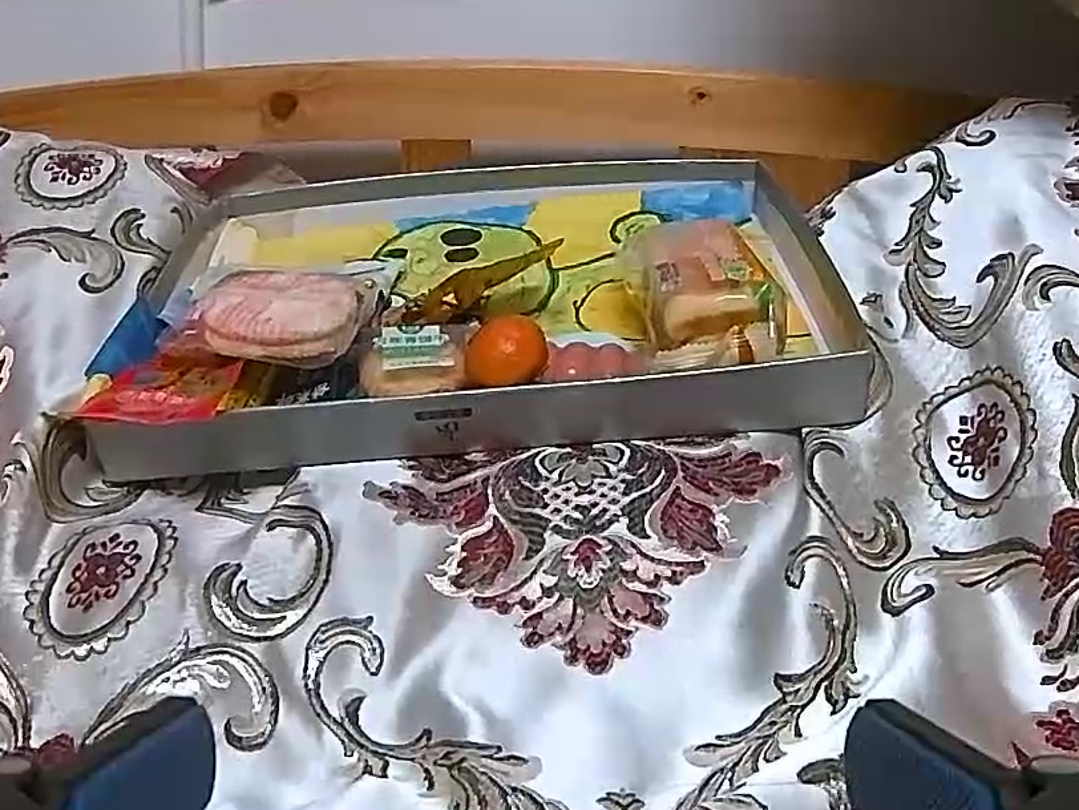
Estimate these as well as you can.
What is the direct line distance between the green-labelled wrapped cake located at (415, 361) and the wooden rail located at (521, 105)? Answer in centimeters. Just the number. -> 28.7
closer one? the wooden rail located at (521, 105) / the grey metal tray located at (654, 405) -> grey metal tray
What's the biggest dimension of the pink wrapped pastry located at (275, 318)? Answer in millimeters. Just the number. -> 80
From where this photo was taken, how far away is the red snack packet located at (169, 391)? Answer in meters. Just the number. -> 0.425
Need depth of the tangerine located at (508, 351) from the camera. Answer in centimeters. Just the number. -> 39.7
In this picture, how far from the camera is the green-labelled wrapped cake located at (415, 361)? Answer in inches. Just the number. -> 16.6
